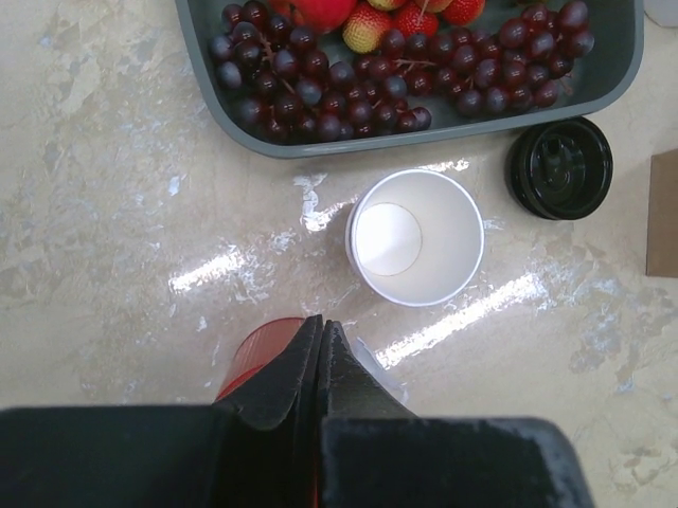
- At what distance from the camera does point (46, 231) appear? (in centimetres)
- Approx. 33.1 cm.
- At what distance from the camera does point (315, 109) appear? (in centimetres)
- Approx. 31.3 cm.
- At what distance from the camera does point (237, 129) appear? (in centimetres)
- Approx. 28.6 cm.
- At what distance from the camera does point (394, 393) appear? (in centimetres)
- Approx. 37.3 cm.
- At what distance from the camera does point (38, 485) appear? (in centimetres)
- Approx. 2.9 cm.
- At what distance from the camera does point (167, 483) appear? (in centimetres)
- Approx. 3.0 cm.
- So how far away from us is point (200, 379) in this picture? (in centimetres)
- Approx. 35.0 cm.
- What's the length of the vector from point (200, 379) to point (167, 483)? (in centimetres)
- Approx. 35.0 cm.
